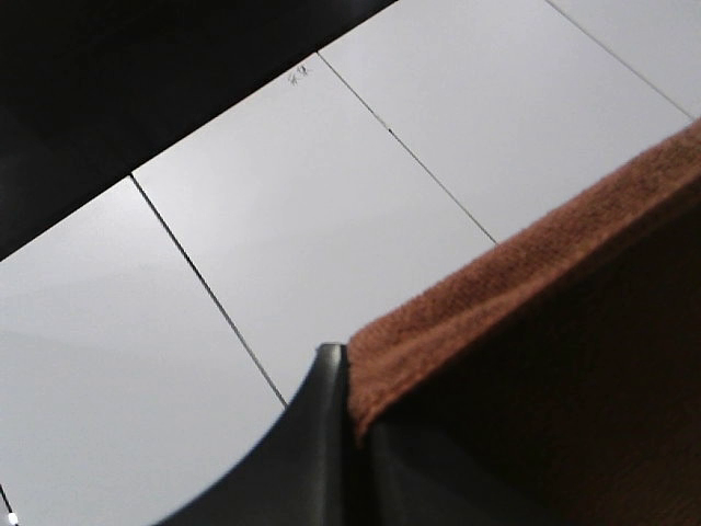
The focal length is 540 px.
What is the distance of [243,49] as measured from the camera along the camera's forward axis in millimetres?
2299

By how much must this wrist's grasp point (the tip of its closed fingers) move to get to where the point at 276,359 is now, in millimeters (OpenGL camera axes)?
(-101, -138, -638)

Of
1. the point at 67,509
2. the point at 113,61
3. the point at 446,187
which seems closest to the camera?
the point at 67,509

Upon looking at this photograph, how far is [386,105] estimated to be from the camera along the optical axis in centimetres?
91.2

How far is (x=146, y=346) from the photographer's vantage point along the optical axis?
777 mm

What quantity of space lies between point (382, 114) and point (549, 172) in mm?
282

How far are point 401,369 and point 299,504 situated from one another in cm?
4.0

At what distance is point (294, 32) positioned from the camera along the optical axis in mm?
2315

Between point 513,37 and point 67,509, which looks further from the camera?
point 513,37

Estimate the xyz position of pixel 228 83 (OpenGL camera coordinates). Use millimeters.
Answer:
(-494, 640, -2238)

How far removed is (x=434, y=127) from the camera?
889 mm

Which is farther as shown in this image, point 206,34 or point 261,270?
point 206,34

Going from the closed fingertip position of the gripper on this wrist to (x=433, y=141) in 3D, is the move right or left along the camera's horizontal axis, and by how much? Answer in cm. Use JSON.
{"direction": "right", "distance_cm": 13.8}

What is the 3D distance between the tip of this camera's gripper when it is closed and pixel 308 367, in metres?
0.652

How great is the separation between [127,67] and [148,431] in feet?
6.455

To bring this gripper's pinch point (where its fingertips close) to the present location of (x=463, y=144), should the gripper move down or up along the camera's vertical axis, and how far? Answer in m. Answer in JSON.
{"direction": "up", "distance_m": 0.185}

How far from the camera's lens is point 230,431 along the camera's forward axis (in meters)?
0.725

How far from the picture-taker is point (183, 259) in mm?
827

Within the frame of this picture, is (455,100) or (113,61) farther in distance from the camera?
(113,61)

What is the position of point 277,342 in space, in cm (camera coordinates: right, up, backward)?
(-10.0, -14.7, -76.8)

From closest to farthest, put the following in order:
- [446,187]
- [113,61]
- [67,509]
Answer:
[67,509] < [446,187] < [113,61]

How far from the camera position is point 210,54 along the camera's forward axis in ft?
7.548

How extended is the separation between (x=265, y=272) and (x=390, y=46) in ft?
1.521

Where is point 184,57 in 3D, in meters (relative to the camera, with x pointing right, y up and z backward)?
(-0.693, 0.769, -2.303)

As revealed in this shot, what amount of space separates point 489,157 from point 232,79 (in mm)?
1637

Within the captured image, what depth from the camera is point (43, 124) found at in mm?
2222

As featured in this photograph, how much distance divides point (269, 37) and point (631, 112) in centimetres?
176.0
